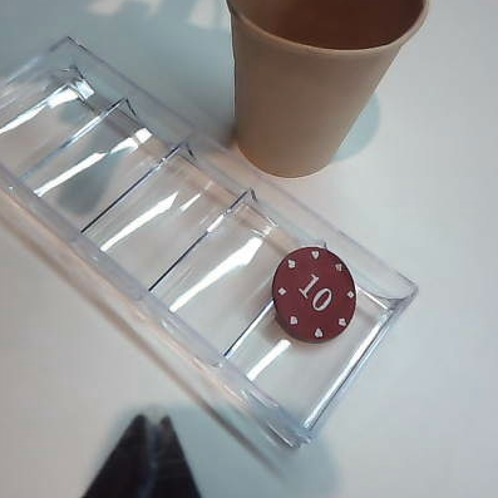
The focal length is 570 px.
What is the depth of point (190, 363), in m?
0.23
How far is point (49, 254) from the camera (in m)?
0.25
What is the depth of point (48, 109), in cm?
29.5
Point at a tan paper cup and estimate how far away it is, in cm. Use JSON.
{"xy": [321, 24], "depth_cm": 26.6}
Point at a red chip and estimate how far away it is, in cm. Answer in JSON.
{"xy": [314, 291], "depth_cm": 23.4}
